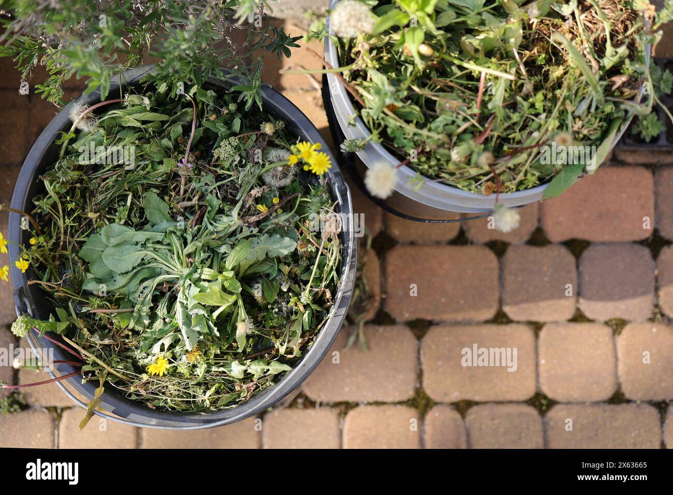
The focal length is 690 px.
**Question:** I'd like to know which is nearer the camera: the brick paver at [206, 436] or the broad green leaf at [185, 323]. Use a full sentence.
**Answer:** Out of the brick paver at [206, 436] and the broad green leaf at [185, 323], closest to the camera is the broad green leaf.

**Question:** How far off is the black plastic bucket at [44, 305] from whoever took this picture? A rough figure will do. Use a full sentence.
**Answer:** Relative to the camera, the black plastic bucket at [44, 305] sits at a depth of 0.66 meters.

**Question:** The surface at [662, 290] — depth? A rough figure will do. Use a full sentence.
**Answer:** The camera is separated from the surface at [662, 290] by 0.82 meters.

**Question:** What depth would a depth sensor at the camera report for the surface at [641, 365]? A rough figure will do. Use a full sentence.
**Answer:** Relative to the camera, the surface at [641, 365] sits at a depth of 0.82 meters.

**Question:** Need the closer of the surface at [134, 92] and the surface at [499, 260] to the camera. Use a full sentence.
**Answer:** Of the surface at [134, 92] and the surface at [499, 260], the one in front from the camera's view is the surface at [134, 92].

